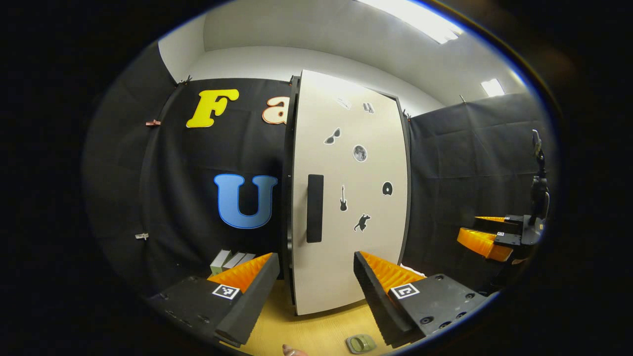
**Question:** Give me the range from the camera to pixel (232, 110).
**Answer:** 75.0 centimetres

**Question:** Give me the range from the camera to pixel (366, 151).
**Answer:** 41.5 centimetres

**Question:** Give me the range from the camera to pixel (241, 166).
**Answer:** 75.7 centimetres

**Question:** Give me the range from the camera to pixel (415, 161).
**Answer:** 120.1 centimetres

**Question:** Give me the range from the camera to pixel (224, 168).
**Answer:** 72.4 centimetres

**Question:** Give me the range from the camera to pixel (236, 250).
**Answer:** 69.8 centimetres

